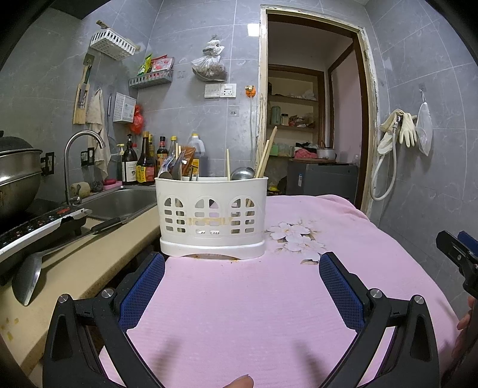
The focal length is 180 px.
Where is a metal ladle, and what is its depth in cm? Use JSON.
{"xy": [242, 173], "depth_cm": 32.6}
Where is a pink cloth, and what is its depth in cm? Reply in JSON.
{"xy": [254, 313], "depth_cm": 17.7}
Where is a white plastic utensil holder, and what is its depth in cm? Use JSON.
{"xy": [212, 215], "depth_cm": 27.2}
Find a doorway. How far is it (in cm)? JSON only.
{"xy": [314, 119], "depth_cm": 205.9}
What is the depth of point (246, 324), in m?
0.16
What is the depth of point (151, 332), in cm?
13.4
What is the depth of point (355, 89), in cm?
118.9
